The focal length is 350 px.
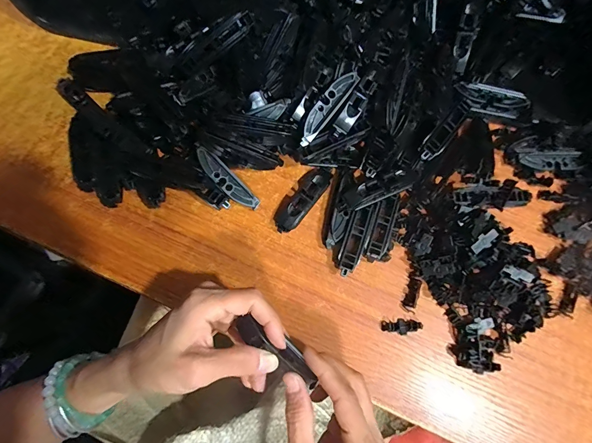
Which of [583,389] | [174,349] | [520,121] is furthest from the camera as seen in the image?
[520,121]

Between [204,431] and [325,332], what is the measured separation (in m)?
0.156

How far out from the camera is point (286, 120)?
0.330 metres

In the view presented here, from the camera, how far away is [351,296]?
32.8cm

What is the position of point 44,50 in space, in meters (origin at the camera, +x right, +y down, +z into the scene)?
(-0.277, -0.189, 0.371)

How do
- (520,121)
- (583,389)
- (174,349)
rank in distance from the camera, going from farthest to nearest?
1. (520,121)
2. (583,389)
3. (174,349)

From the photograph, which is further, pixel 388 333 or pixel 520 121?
pixel 520 121

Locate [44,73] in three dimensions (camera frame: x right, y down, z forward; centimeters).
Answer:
(-27.2, -16.0, 36.5)

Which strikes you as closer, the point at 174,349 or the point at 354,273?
the point at 174,349

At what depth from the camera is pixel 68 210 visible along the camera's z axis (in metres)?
0.329

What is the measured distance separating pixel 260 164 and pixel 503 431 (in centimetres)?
31.3

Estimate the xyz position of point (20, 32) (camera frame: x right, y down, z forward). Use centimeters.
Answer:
(-30.8, -21.1, 37.4)

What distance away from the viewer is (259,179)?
1.154 feet

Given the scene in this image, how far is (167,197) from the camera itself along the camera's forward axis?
1.105 ft

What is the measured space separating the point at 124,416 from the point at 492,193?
428 mm

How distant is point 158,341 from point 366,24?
1.091 ft

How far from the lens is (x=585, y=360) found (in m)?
0.326

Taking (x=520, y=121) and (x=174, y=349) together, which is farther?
(x=520, y=121)

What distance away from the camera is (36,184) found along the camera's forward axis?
33.2 centimetres

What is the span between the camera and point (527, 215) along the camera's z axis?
35.8cm

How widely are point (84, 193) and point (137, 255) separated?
0.082 metres

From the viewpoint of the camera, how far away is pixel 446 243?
0.323 m

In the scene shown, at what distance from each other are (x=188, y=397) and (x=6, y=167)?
1.031ft
